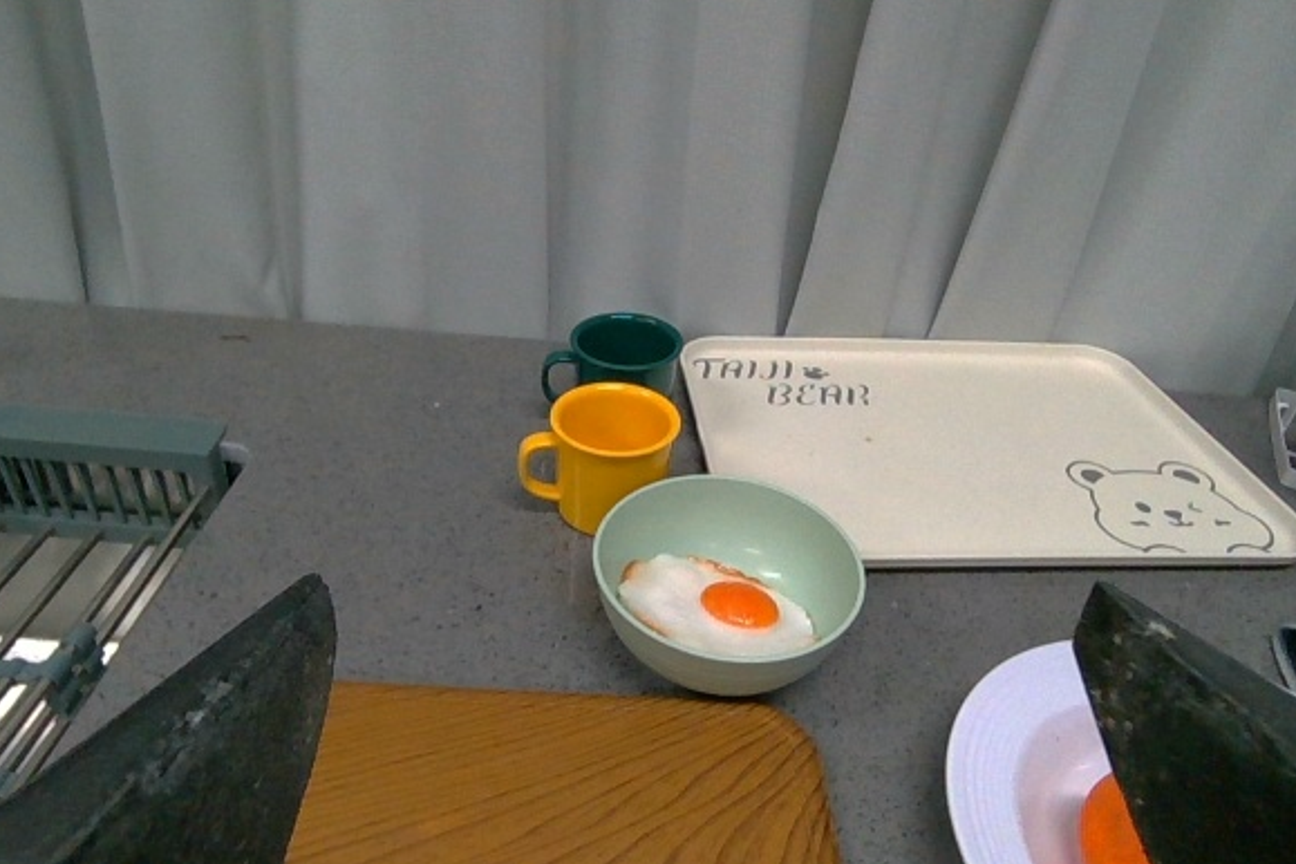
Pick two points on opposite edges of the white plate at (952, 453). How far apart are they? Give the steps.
True span: about 39.0 cm
Edges: (706, 450), (1237, 459)
Apparent span = sqrt((1237 - 706)^2 + (459 - 450)^2) = 531 px
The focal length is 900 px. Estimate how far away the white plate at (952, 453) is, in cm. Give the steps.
Depth = focal length * true span / apparent span = 900 * 39.0 / 531 = 66.1 cm
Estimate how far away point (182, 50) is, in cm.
64.6
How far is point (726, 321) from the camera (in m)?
0.747
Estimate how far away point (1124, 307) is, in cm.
72.7
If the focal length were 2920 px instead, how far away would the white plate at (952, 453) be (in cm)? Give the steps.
Depth = focal length * true span / apparent span = 2920 * 39.0 / 531 = 214.5 cm
